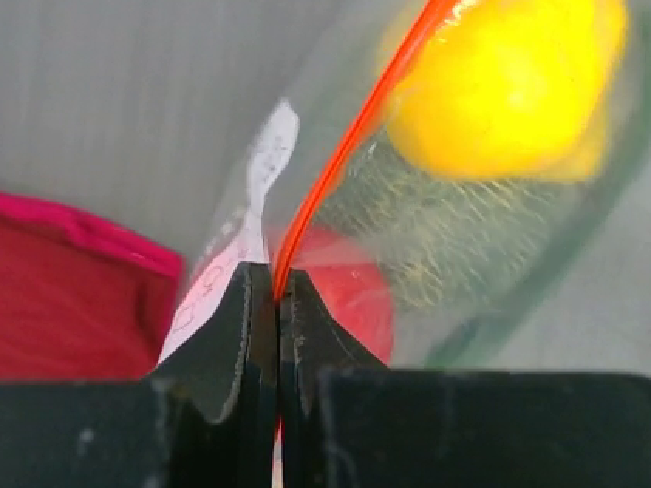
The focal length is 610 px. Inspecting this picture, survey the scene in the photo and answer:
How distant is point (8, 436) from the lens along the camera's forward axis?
0.032 m

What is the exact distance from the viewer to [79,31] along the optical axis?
0.416 meters

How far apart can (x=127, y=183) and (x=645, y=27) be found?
33.5cm

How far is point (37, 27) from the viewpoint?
0.425 metres

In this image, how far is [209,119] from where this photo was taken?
40.0cm

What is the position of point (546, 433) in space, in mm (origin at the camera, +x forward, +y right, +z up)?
(34, 12, -10)

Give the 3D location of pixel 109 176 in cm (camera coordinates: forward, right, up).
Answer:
(42.5, -15.5, 4.8)

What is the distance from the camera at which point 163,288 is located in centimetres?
40.3

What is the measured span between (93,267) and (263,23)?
19.3 cm

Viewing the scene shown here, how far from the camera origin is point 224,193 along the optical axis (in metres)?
0.404

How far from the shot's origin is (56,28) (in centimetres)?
42.1

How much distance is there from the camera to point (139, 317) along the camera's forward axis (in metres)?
0.392

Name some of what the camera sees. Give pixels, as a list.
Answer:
- bag [265,159]

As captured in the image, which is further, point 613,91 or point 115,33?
point 115,33

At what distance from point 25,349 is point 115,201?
122mm

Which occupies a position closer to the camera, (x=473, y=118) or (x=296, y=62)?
(x=473, y=118)

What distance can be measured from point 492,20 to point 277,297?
4.51 inches

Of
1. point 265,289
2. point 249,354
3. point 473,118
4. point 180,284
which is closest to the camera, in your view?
point 249,354
